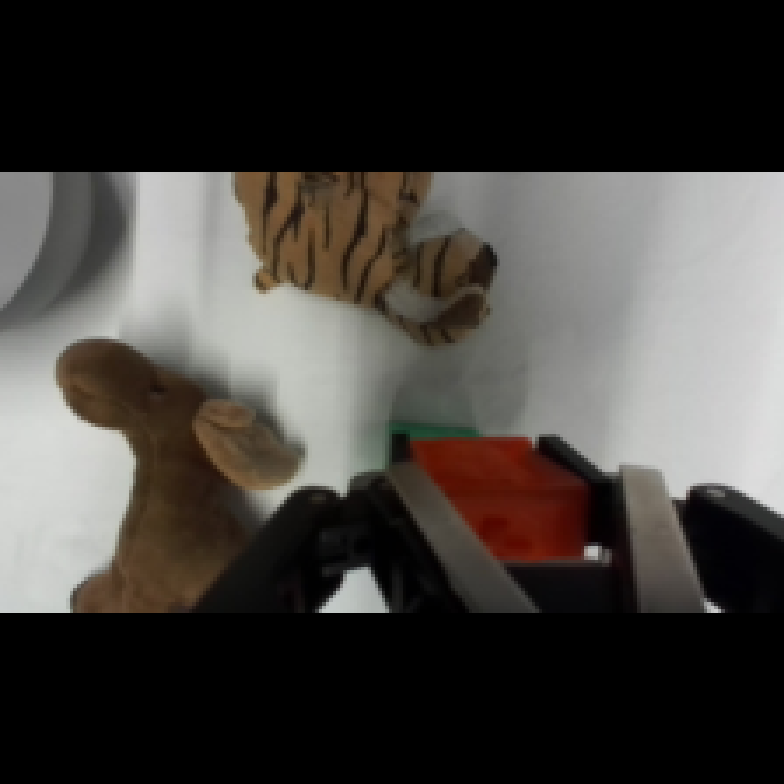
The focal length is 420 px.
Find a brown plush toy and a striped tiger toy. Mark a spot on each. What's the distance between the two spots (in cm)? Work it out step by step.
Brown plush toy: pixel (176, 533), depth: about 20.5 cm
Striped tiger toy: pixel (337, 236), depth: about 18.8 cm
Difference in the image plane: about 16.0 cm
Depth difference = 20.5 - 18.8 = 1.7 cm
Distance = sqrt(difference in the image plane^2 + depth difference^2) = sqrt(16.0^2 + 1.7^2) = 16.1 cm
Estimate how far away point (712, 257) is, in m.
0.243
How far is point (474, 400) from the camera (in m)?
0.254
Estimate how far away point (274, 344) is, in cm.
25.1
